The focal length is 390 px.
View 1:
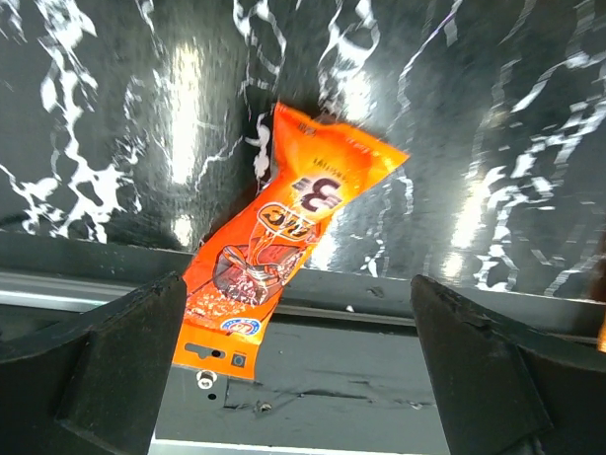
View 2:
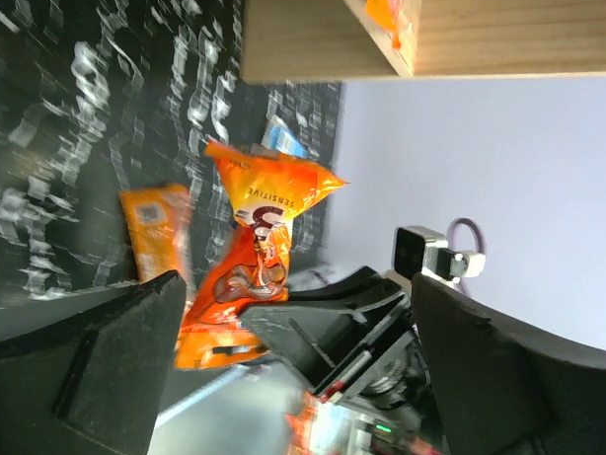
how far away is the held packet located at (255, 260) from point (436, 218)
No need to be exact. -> roughly 643 mm
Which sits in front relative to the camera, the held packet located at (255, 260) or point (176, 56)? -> the held packet located at (255, 260)
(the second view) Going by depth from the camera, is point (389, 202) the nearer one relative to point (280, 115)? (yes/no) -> no
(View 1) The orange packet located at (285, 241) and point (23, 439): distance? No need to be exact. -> roughly 146 mm
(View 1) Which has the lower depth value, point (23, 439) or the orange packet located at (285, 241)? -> point (23, 439)
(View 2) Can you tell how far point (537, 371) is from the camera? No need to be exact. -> roughly 72 mm
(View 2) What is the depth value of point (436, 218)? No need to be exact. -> roughly 786 mm
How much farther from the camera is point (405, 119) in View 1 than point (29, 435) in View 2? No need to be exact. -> 153 mm
